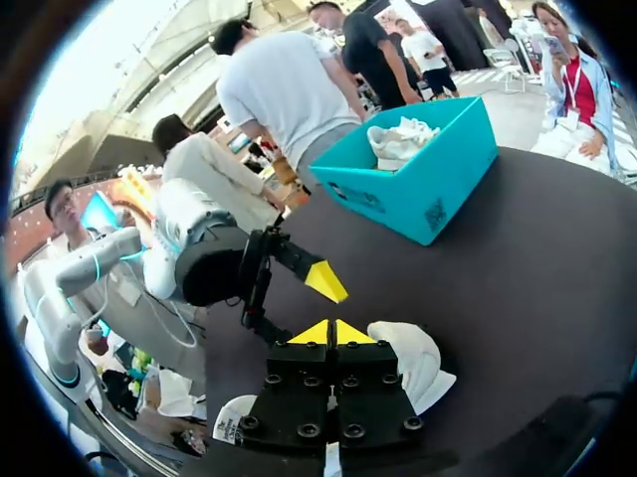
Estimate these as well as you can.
- Compute the norm of the vector from the spot at column 374, row 278 to the spot at column 316, row 76. Use millimetres. Roughly is fine.
= 825
- what is distance of the spot at column 310, row 323 to the camera
Use millimetres. Roughly is fine.
= 363
- Tell which is farther away: the spot at column 495, row 245 or the spot at column 293, row 330.
= spot at column 293, row 330
- Along the viewing direction, how far away is the shoe @ column 408, row 353? Use millimetres. Roughly is fine.
= 133
- How much deeper does the spot at column 316, row 76 sit in the image than the spot at column 374, row 278? Use millimetres. Roughly is fine.
= 312
- Okay, the spot at column 482, row 313 versus the spot at column 251, row 93: which one's closer to the camera?
= spot at column 482, row 313
